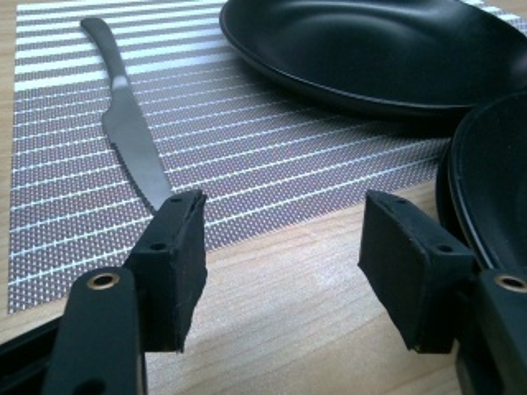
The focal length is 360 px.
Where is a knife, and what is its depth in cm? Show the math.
Pixel: (130, 135)
Edges: (103, 122), (138, 108)
Size in the image = sqrt((138 - 103)**2 + (122 - 108)**2) = 38 px
Actual size ~ 2.1 cm
Depth = focal length * actual size / size in the image = 360 * 2.1 / 38 = 19.9 cm
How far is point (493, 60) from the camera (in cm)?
24.6
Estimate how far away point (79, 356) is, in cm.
4.8
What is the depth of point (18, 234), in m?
0.14
